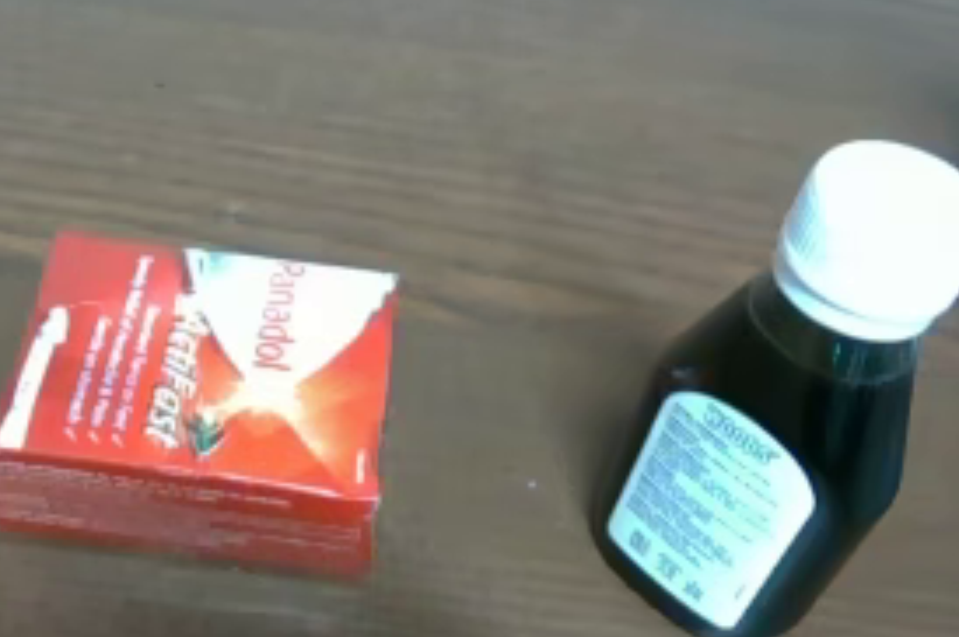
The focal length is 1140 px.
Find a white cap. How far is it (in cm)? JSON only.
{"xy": [887, 232], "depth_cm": 18.3}
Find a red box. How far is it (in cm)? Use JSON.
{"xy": [187, 435], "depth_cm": 24.3}
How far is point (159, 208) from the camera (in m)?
0.34
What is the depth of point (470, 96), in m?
0.39
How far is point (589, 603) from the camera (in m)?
0.26
